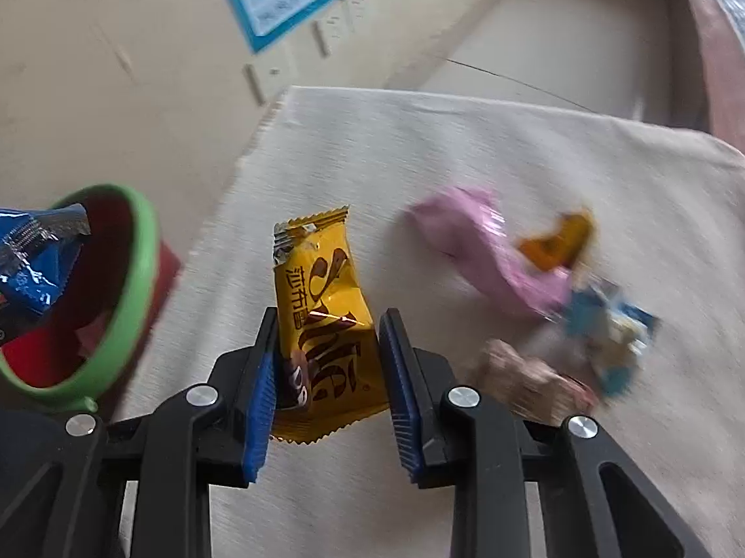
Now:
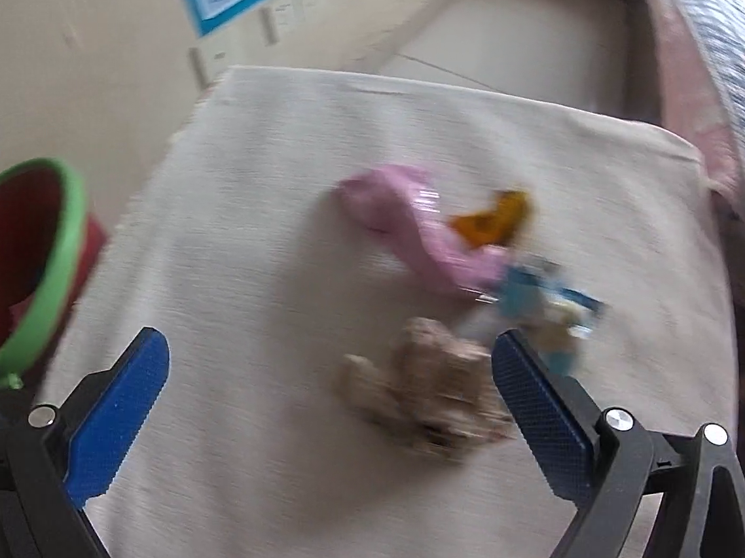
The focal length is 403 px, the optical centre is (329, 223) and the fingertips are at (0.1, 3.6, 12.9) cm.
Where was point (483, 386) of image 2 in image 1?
[554, 405]
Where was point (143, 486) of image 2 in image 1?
[223, 502]
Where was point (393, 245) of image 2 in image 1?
[466, 269]
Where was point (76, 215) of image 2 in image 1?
[149, 240]
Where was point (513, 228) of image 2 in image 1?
[578, 250]
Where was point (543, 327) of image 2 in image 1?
[607, 346]
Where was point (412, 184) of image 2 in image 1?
[480, 207]
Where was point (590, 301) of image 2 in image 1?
[647, 316]
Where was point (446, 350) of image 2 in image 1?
[520, 371]
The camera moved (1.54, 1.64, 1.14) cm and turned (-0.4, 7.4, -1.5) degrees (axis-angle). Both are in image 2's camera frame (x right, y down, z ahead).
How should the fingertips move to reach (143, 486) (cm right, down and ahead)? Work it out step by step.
Match in image 1: (223, 502)
Lens distortion: too large to triangulate
Depth ≈ 19.8 cm
Right of the camera ≈ -12.0 cm
Down from the camera ≈ 16.9 cm
From the fingertips = (right, down, depth) − fingertips = (-12.0, 16.9, 19.8) − (0.1, 3.6, 12.9) = (-12.1, 13.3, 6.9) cm
Would closing now pinch that exact spot? no
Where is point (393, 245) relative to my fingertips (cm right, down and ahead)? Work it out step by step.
Match in image 1: (466, 269)
Lens distortion: too large to triangulate
Depth ≈ 24.1 cm
Right of the camera = (x − centre x) × depth ÷ focal length = (393 − 329) × 24.1 ÷ 403 = 3.8 cm
Down from the camera = (y − centre y) × depth ÷ focal length = (245 − 223) × 24.1 ÷ 403 = 1.3 cm
From the fingertips = (right, down, depth) − fingertips = (3.8, 1.3, 24.1) − (0.1, 3.6, 12.9) = (3.7, -2.3, 11.2) cm
Would closing now pinch that exact spot? no
